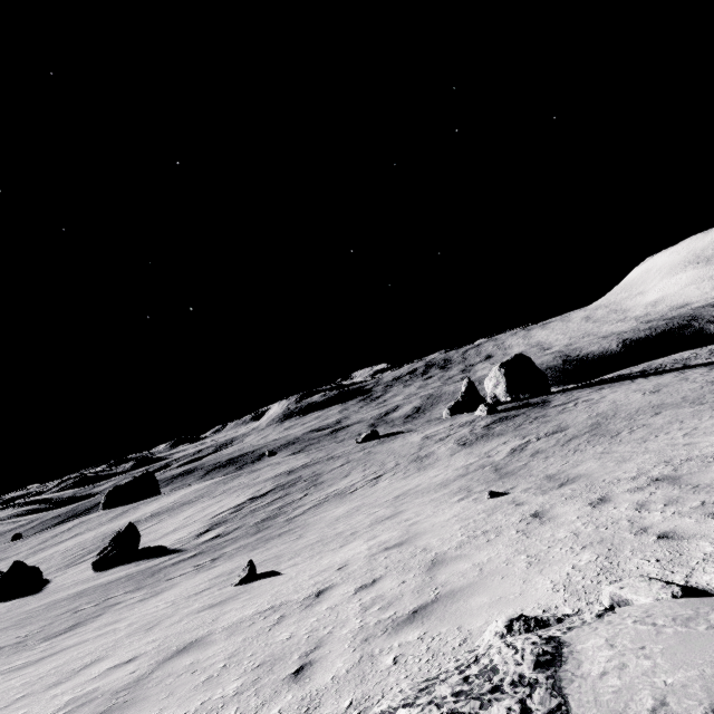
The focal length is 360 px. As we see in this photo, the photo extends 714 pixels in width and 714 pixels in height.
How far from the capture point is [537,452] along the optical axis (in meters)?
14.8

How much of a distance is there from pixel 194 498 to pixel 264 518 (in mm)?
27813

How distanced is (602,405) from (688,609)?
23802 mm

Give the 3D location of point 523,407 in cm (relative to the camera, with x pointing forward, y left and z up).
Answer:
(3588, -1676, -510)

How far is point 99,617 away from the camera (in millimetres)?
10828

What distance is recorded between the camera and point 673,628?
185 centimetres

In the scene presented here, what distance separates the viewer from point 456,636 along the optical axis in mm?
3250

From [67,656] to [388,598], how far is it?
23.8 feet

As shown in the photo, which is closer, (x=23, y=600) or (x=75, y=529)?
(x=23, y=600)

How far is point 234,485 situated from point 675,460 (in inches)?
1712

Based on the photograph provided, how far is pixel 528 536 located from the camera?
18.1 ft

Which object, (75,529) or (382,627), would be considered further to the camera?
(75,529)

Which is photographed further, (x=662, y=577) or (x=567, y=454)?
(x=567, y=454)

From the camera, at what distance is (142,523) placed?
39.4 meters

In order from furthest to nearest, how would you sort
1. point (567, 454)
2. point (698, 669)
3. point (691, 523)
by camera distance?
1. point (567, 454)
2. point (691, 523)
3. point (698, 669)

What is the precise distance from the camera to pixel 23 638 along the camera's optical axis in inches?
427

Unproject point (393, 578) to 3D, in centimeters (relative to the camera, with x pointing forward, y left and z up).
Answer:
(573, -58, -355)

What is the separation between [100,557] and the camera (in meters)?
22.7

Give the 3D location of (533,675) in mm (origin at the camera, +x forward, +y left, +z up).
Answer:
(1927, -954, -1719)

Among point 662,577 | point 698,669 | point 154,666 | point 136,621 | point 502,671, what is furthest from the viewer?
point 136,621

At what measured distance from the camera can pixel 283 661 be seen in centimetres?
404

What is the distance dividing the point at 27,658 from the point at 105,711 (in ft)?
22.1

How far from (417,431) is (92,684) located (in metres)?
37.6
